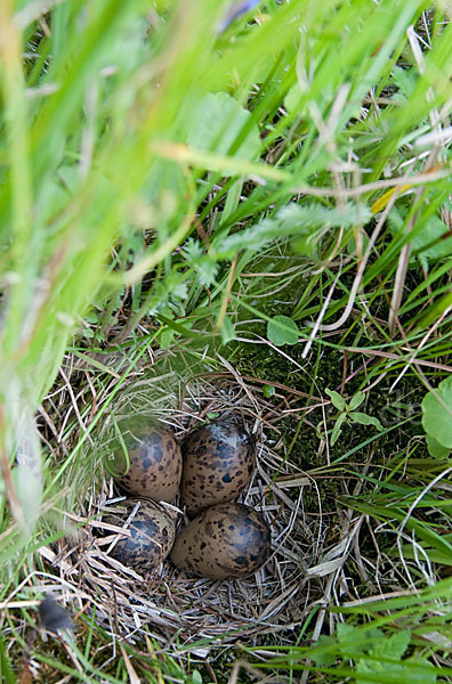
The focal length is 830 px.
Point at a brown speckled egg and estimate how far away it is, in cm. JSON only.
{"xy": [223, 543], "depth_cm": 34.5}
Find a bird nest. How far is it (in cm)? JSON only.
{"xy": [174, 587], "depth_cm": 35.9}
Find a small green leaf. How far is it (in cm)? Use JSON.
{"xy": [224, 128], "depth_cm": 24.1}
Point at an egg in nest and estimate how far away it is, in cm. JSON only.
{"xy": [216, 465], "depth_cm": 35.3}
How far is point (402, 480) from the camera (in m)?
0.335
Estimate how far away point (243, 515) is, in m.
0.351
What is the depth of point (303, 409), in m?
0.354
